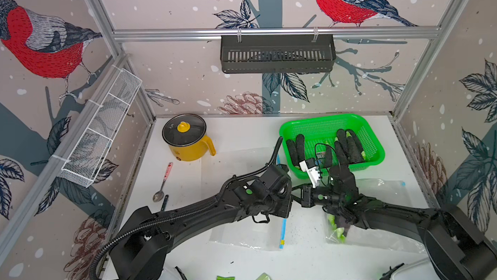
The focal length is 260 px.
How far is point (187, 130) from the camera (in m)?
1.008
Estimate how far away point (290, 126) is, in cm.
107.2
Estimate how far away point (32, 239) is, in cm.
63.8
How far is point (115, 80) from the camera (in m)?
0.889
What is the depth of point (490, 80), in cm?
72.0
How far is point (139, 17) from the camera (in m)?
0.923
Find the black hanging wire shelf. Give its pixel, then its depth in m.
(258, 54), 1.083 m
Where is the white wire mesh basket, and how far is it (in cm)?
(89, 150), 82.8 cm
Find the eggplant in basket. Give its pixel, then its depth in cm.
(357, 154), 101.4 cm
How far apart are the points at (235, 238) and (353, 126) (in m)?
0.661
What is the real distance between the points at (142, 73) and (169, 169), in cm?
42.6
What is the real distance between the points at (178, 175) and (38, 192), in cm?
47.1
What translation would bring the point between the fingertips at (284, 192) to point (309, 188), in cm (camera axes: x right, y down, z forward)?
6.7, -3.0, -8.6
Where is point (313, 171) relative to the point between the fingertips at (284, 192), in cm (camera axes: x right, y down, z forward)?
8.6, -7.2, -3.9
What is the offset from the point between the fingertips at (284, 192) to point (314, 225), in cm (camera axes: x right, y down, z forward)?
10.9, 12.5, 4.9
